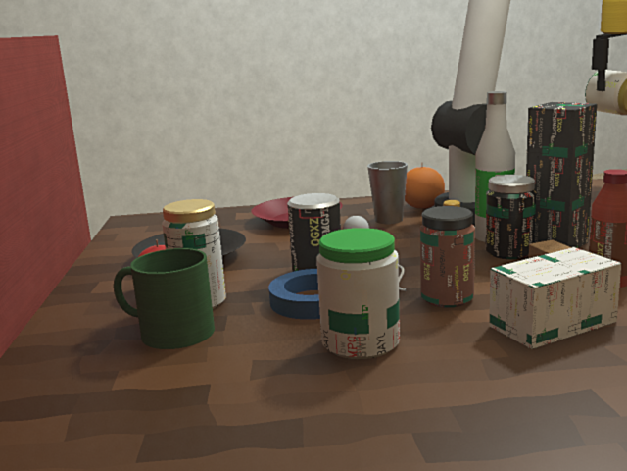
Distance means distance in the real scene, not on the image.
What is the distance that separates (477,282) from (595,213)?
173mm

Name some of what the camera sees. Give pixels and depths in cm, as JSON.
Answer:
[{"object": "bottle", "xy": [610, 221], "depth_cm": 85.5}, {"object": "jar", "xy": [359, 292], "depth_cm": 70.4}]

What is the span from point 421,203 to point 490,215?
0.897 ft

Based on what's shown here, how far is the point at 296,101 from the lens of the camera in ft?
10.83

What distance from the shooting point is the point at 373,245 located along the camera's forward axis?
705 mm

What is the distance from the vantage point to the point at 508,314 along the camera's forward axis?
2.477ft

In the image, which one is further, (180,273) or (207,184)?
(207,184)

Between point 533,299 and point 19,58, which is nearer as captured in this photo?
point 533,299

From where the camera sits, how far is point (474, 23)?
1120mm

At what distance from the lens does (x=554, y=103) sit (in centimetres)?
101.4

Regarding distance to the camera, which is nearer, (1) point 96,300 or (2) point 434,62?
(1) point 96,300

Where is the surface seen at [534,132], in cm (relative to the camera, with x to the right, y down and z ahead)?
(32.2, -14.9, 99.4)

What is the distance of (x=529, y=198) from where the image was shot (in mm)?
971

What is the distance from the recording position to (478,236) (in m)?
1.09

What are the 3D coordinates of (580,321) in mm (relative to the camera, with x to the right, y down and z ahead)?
(296, 95, 755)

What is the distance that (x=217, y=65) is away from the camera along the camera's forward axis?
3124mm

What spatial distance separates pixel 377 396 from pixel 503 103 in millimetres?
559

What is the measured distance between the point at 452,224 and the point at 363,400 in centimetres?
26.2
